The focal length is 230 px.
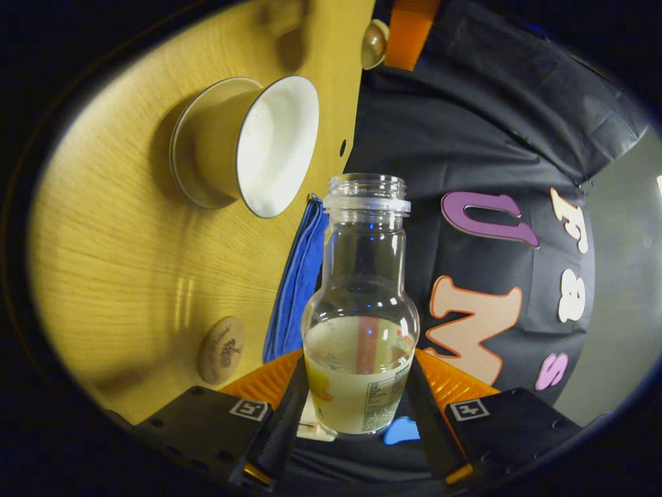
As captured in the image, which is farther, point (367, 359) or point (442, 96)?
point (442, 96)

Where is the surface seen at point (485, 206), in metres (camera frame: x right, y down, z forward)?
(0.518, -0.168, 0.600)

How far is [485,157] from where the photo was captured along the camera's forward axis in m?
0.670

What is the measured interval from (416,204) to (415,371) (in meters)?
0.625

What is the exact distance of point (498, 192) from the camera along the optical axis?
0.617m

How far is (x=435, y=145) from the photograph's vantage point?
2.317ft

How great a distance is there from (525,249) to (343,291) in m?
0.793

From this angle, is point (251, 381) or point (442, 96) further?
point (442, 96)

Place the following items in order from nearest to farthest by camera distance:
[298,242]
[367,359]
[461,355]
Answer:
[367,359] → [298,242] → [461,355]

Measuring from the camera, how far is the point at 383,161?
0.702 meters

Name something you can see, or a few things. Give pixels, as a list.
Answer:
- teacup (265, 141)
- clear water bottle (361, 304)

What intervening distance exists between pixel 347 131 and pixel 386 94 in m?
0.400

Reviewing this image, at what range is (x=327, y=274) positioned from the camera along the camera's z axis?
0.105m

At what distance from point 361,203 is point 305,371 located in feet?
0.357

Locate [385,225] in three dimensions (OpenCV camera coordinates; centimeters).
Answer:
(2.3, -1.1, 9.1)

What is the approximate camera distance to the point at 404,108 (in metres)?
0.729

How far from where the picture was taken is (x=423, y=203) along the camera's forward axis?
0.632 meters

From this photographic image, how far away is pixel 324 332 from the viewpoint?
0.309ft
